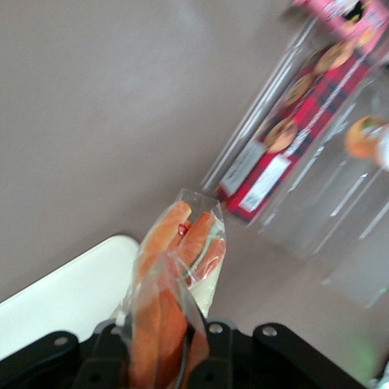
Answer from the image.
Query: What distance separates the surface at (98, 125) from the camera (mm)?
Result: 453 mm
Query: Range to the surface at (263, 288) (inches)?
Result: 21.8 in
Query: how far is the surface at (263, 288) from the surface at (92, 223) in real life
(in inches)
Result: 12.3 in
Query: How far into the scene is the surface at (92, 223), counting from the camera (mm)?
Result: 494 mm
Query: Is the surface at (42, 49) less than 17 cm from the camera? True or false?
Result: False
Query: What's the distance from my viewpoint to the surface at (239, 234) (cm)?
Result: 51.9 cm
